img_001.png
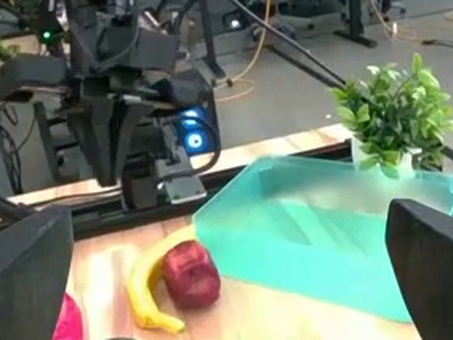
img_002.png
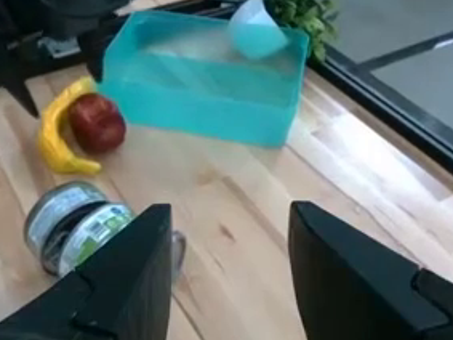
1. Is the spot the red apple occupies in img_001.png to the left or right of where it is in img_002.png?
right
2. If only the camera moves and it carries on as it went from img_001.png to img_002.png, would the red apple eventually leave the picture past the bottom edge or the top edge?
the top edge
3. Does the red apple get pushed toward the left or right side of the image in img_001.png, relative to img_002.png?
right
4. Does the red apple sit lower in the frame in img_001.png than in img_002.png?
yes
